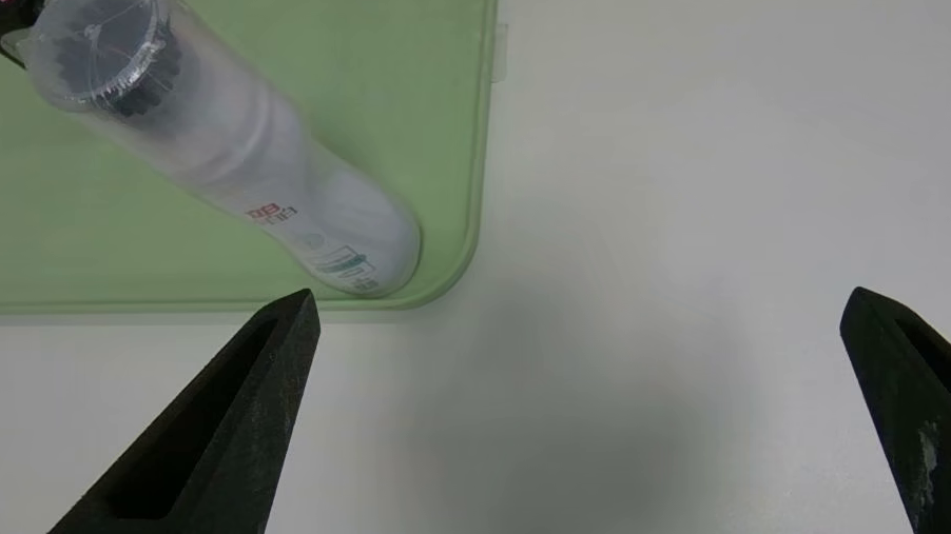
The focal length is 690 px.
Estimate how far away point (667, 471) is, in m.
0.25
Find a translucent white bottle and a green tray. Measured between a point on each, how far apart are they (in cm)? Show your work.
Translucent white bottle: at (131, 65), depth ~ 14.9 cm
Green tray: at (28, 208), depth ~ 34.9 cm
Difference in the image plane ~ 16.7 cm
Depth difference = 34.9 - 14.9 = 20.0 cm
Total distance = sqrt(difference in the image plane**2 + depth difference**2) = sqrt(16.7**2 + 20.0**2) = 26.1 cm
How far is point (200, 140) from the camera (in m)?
0.17
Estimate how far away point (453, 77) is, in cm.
30.4
